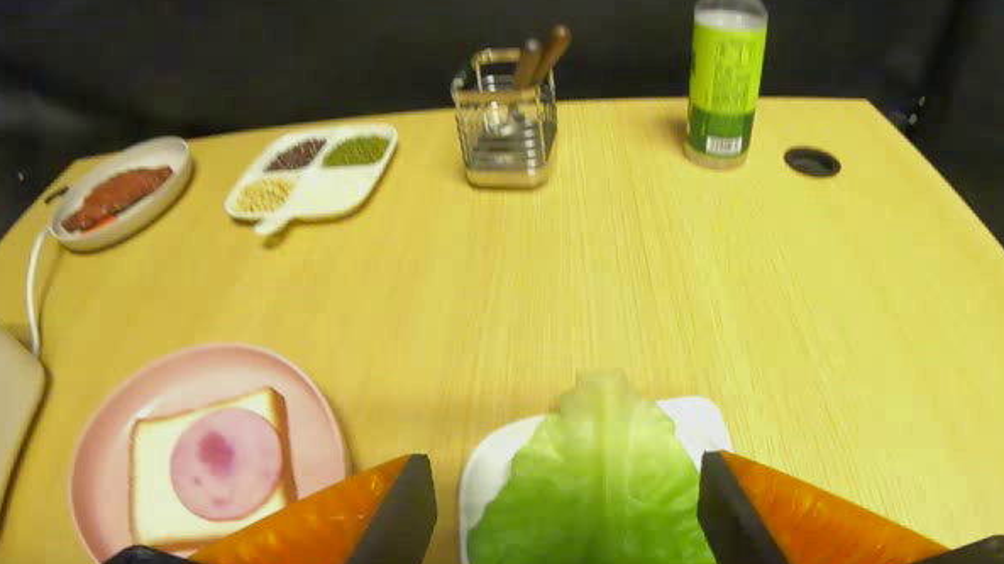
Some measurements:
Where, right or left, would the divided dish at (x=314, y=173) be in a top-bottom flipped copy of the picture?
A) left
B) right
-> A
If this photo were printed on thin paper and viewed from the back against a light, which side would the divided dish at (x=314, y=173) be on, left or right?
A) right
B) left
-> A
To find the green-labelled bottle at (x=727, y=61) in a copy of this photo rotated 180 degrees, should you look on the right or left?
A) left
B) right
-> A
